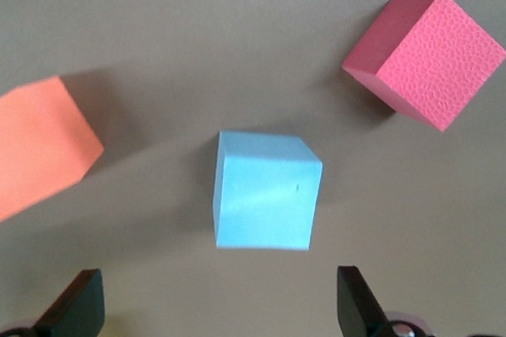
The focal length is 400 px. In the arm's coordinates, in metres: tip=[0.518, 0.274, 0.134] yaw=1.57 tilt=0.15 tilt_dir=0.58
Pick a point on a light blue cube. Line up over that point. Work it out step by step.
Light blue cube: pixel (268, 177)
Where the gripper would land: (215, 190)
Offset right in the picture ≈ 0.033 m
Offset up in the picture ≈ 0.011 m
Picture right, in the arm's axes = (cos(yaw), sin(yaw)) = (cos(1.57), sin(1.57)) = (0.001, 1.000)
Picture up, in the arm's axes = (-sin(yaw), cos(yaw)) = (-1.000, 0.001)
Move = offset right × picture right + offset up × picture up = 0.033 × (0.001, 1.000) + 0.011 × (-1.000, 0.001) = (-0.011, 0.033) m
New position = tip + move = (0.518, 0.274) + (-0.011, 0.033) = (0.507, 0.307) m
Distance to move = √((-0.011)² + 0.033²) = 0.035 m
Lined up to begin with (within 0.02 m)? 0.035 ≥ 0.02, so no
